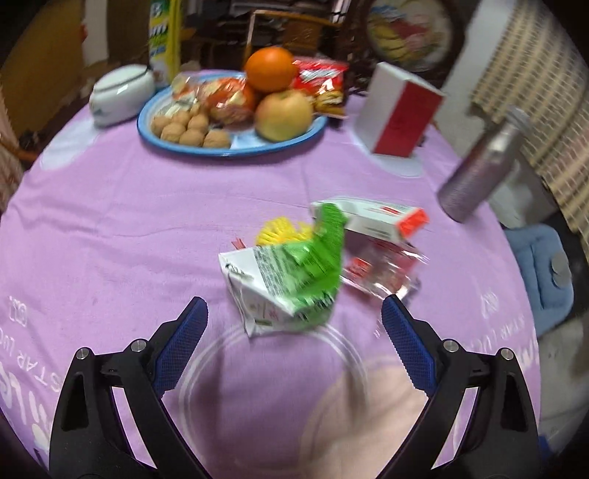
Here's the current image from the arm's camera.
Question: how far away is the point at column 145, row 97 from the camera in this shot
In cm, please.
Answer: Around 28.2 centimetres.

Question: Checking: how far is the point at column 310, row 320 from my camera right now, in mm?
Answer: I'd estimate 155 millimetres.

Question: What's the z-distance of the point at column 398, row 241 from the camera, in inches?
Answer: Close to 6.3 inches.

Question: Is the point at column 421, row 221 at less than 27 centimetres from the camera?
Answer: yes

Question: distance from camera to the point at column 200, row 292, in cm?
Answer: Somewhere near 17.3 centimetres.

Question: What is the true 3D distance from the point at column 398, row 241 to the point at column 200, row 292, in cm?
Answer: Best guess: 16.3 centimetres.

